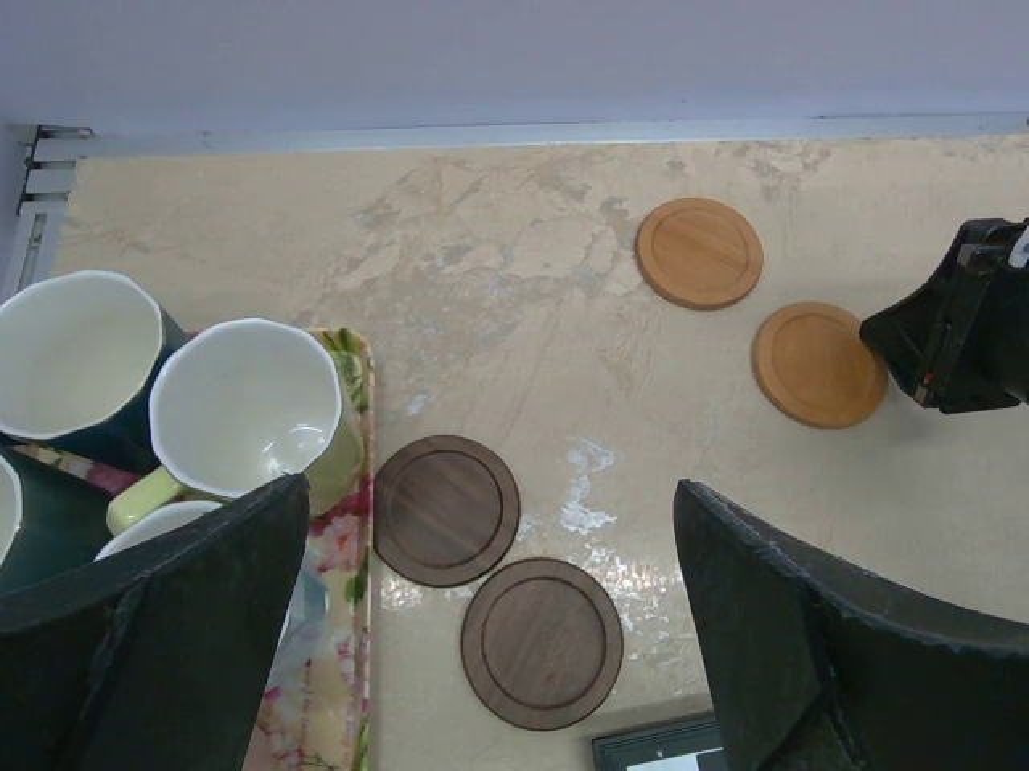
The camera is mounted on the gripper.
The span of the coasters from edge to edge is 91 mm.
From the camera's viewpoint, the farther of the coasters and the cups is the coasters.
